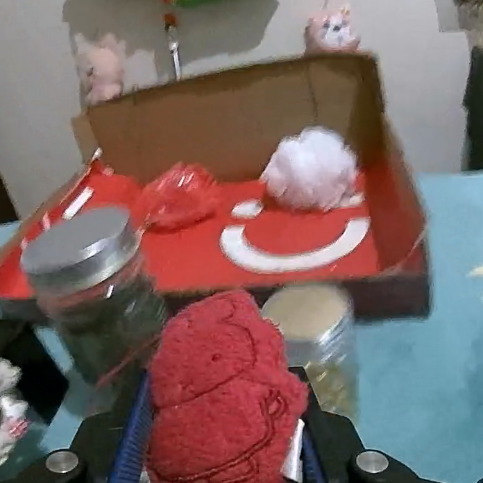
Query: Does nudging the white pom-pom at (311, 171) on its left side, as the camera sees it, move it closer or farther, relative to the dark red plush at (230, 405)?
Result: farther
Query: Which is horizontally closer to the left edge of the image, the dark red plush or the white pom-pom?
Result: the dark red plush
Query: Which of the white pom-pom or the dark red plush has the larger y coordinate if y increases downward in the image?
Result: the dark red plush
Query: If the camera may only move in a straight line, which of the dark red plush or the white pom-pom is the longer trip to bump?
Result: the white pom-pom
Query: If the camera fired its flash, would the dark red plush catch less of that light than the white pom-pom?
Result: no
